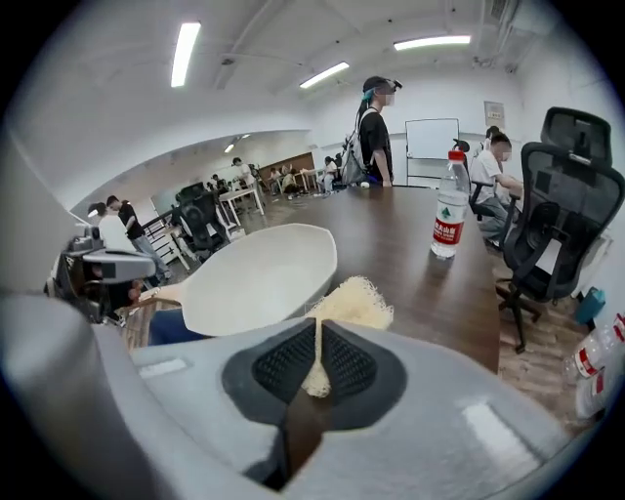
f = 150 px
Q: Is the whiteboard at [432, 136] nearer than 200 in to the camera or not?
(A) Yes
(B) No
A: (A)
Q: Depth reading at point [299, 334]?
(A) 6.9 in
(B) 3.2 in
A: (B)
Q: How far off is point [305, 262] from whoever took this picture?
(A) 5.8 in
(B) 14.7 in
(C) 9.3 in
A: (B)
